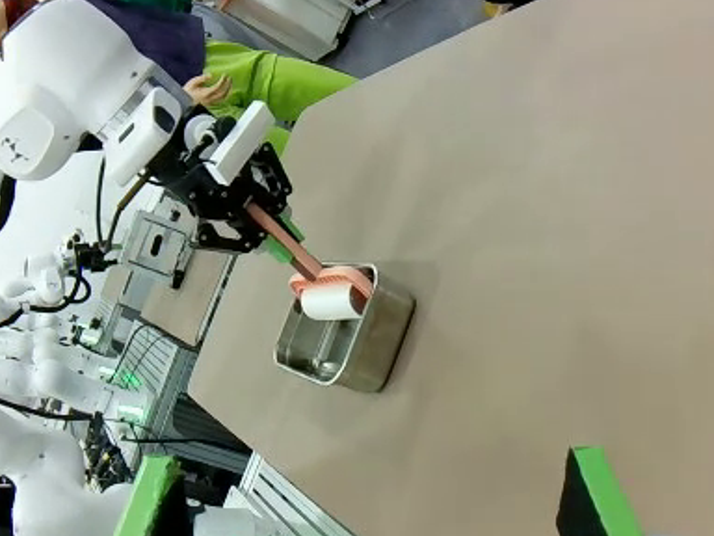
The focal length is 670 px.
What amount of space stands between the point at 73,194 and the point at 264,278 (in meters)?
3.727

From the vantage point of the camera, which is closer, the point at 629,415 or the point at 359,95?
the point at 629,415

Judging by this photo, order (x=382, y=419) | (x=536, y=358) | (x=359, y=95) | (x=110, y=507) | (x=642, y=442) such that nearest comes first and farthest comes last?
(x=642, y=442) < (x=536, y=358) < (x=382, y=419) < (x=110, y=507) < (x=359, y=95)

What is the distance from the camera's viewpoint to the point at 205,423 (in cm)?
208.0

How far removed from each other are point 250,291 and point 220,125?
581 millimetres

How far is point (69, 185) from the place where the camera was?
4319 millimetres

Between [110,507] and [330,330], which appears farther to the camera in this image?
[110,507]

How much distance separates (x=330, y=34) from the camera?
4.166 meters

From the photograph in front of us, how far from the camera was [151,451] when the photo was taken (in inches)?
78.27

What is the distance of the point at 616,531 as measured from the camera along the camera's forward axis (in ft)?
0.336

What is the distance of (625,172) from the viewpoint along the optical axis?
0.493 m

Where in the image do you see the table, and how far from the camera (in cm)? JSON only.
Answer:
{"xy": [679, 211], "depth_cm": 43.3}

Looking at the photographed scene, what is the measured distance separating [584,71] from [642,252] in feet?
0.722

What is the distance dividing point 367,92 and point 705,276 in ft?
2.434

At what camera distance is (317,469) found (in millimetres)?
702

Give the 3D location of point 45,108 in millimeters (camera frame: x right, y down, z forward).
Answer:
(-280, -144, 554)

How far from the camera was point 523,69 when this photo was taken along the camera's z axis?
680 millimetres

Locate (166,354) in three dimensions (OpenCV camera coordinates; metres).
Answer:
(-0.645, 0.288, 2.212)
